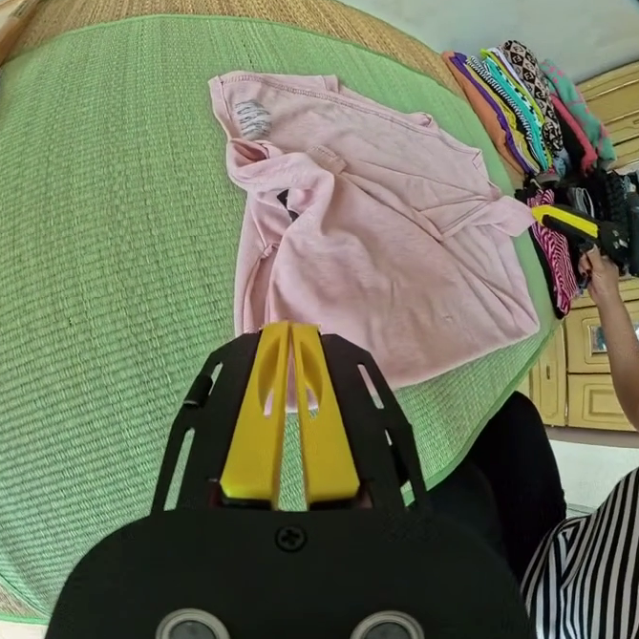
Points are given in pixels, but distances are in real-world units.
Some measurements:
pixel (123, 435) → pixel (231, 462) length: 157 millimetres
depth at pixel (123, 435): 153 millimetres
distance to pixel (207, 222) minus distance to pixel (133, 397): 44 millimetres
